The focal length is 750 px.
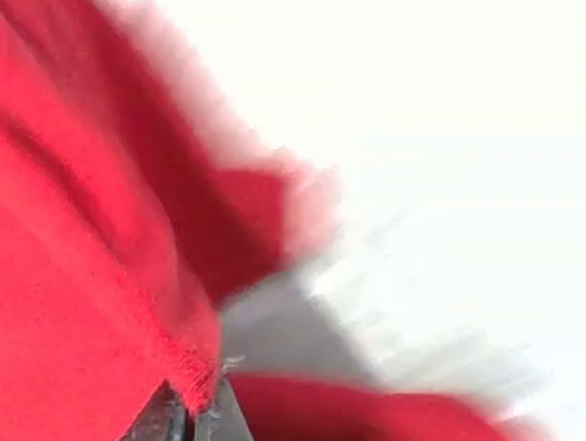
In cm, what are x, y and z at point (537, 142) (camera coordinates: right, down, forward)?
(9.8, -3.1, 31.7)

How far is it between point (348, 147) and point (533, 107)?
75 mm

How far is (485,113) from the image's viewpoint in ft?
1.05

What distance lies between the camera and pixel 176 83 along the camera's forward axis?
32.9 centimetres

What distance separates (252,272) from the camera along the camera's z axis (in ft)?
1.06

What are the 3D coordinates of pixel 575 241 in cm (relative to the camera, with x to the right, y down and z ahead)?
(11.4, 0.9, 31.6)

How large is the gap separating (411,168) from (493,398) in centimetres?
10.3

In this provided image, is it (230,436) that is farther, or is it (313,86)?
(313,86)

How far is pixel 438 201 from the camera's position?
1.054 feet

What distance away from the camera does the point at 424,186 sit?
1.056ft

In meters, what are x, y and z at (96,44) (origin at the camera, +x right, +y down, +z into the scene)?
(-0.077, -0.068, 0.293)

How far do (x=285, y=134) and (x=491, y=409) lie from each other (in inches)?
5.75

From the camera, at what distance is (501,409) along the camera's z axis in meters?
0.32

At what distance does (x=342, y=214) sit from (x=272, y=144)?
0.04 m

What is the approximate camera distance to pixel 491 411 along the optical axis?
320 mm

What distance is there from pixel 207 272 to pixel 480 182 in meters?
0.12

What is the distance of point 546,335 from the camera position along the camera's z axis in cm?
31.7

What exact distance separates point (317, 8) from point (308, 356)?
14.7 cm

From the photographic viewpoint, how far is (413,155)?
32.2cm

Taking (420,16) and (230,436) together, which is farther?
(420,16)
